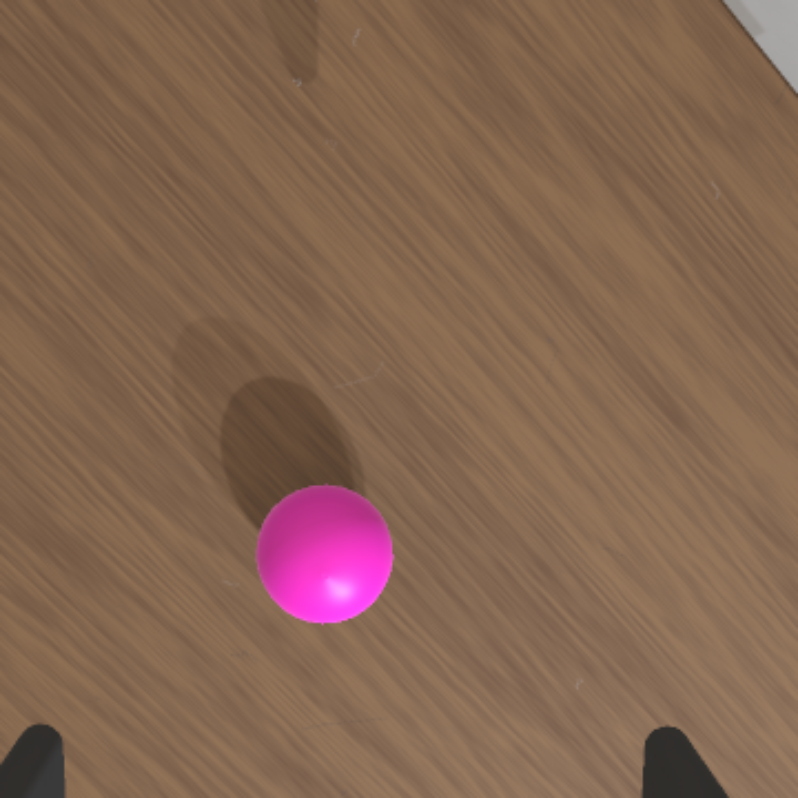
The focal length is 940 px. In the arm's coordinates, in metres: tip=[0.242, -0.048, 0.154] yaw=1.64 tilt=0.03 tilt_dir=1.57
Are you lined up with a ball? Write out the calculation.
Ball: at (324, 553)
Spot straight below the gripper: (342, 589)
Gap right in the picture ~ -0.004 m
Gap up in the picture ~ 0.010 m
Picture right, in the arm's axes = (cos(yaw), sin(yaw)) = (cos(1.64), sin(1.64)) = (-0.069, 0.998)
Picture up, in the arm's axes = (-sin(yaw), cos(yaw)) = (-0.998, -0.069)
Move = gap right * picture right + gap up * picture up = -0.004 * (-0.069, 0.998) + 0.010 * (-0.998, -0.069) = (-0.010, -0.005) m
Target = tip + move = (0.242, -0.048) + (-0.010, -0.005) = (0.232, -0.053) m
Distance to move = sqrt((-0.010)**2 + (-0.005)**2) = 0.011 m
Lined up (within 0.02 m)? 0.011 < 0.02, so yes
